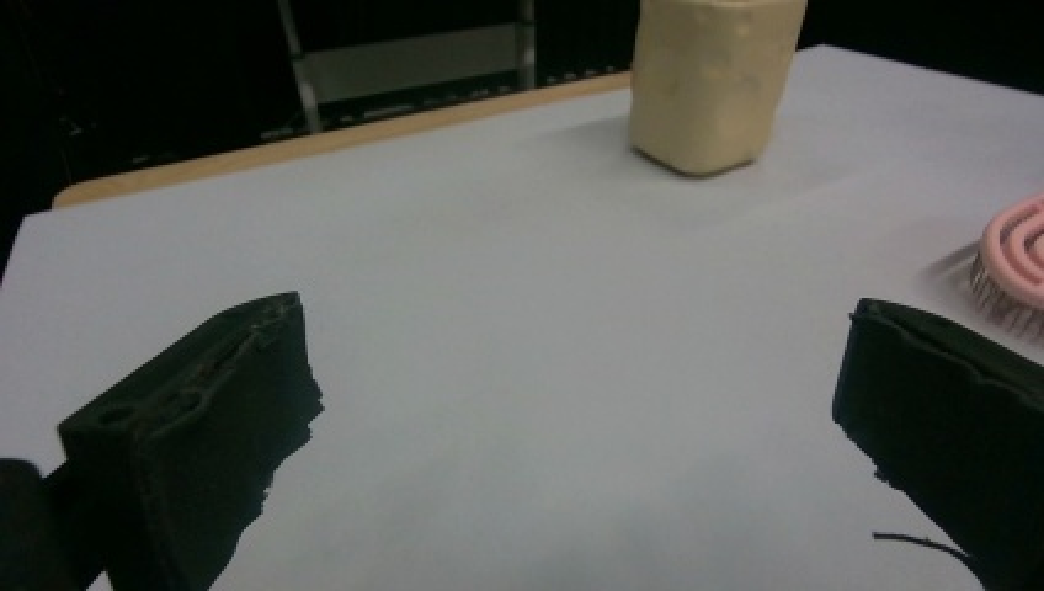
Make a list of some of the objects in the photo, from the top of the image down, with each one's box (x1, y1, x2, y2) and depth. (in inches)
beige container: [630, 0, 808, 175]; 12.8 in
pink round brush: [970, 195, 1044, 337]; 9.6 in

